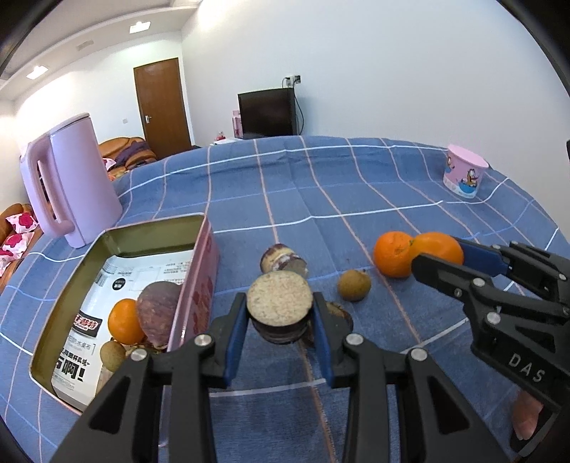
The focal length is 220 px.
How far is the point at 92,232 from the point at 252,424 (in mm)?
372

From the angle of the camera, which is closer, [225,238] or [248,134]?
[225,238]

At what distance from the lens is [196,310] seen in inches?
5.56

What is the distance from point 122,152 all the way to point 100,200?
3.268 meters

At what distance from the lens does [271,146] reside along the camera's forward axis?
1.218ft

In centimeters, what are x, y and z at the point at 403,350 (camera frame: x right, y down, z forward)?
(9.3, 8.0, 12.9)

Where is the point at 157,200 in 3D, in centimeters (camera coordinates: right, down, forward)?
(-21.7, -7.7, 34.3)

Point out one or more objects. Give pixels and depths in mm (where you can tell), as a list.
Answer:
- pink tin (200, 285): 158 mm
- purple slice (159, 313): 119 mm
- pink cartoon cup (465, 171)
- pink kettle (71, 185)
- small brown round fruit (353, 285): 159 mm

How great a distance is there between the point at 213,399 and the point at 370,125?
1.425 m

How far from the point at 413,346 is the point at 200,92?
383.1 cm

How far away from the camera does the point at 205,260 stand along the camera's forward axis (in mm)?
179

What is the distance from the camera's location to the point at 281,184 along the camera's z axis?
348 mm

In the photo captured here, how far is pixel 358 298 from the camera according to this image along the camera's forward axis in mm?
164

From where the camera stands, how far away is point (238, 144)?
0.377 metres

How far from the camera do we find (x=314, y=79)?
1221mm

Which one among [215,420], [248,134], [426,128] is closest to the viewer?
[215,420]

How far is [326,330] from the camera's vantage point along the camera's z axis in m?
0.084

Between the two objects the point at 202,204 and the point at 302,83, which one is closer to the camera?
the point at 202,204
